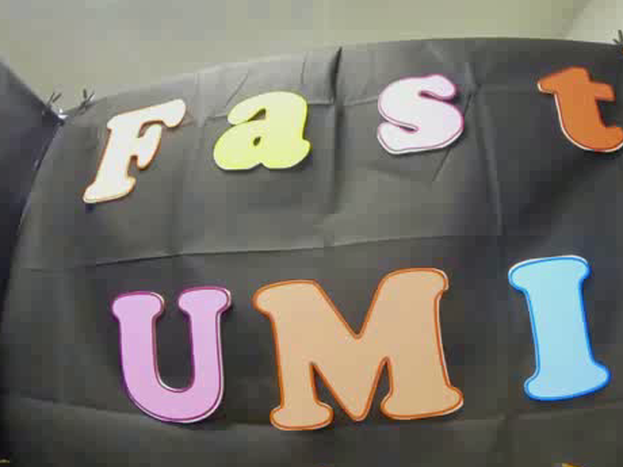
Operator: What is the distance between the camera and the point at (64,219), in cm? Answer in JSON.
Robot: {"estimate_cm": 112.0}
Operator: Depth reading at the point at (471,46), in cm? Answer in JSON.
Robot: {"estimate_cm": 104.9}
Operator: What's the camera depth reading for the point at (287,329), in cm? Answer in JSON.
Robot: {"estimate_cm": 81.7}
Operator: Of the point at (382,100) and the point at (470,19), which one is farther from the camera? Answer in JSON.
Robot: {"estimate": "point at (470,19)"}
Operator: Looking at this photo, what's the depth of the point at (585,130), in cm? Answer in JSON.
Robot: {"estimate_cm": 86.0}
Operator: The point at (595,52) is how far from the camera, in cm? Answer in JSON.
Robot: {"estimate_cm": 97.7}
